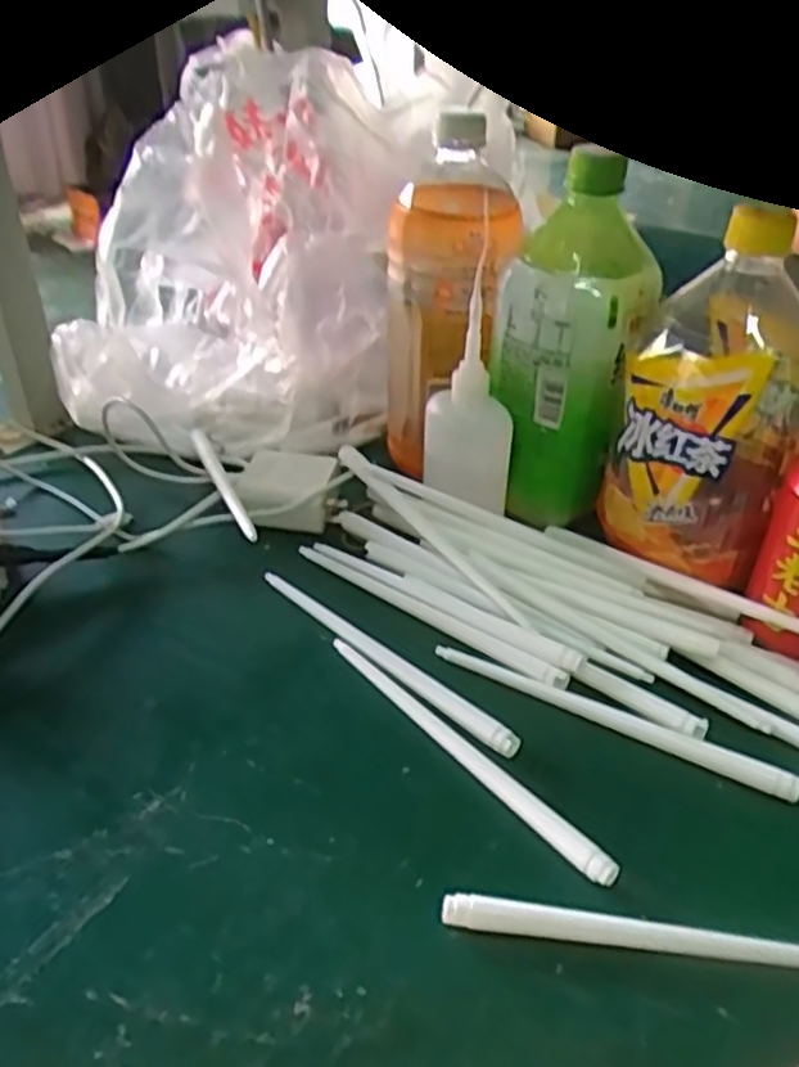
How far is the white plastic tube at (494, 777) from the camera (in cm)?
39.0
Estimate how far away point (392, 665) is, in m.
0.433
